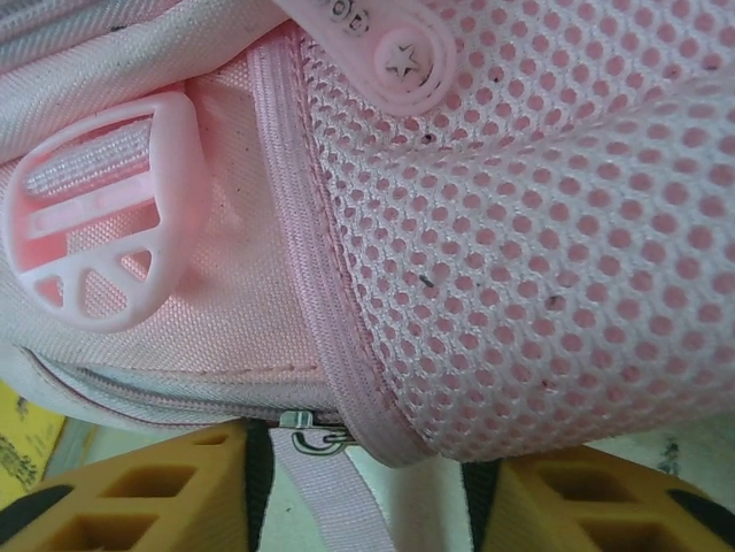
move needed by the fingertips to reach the backpack near x=411, y=230, gripper frame
Report lengths in centimeters. Reply in plain English. Answer: Shift 0.5 cm right, 5.0 cm up and 0.6 cm back.
How far sideways must you move the gripper to be aligned with the yellow booklet near x=29, y=428? Report lengths in centimeters. Reply in plain English. Answer: 23.7 cm left, roughly.
Give the along-axis distance from the fingertip plane to the yellow booklet near x=29, y=428. Report lengths in centimeters. Reply in plain English. Answer: I'd say 16.0 cm.
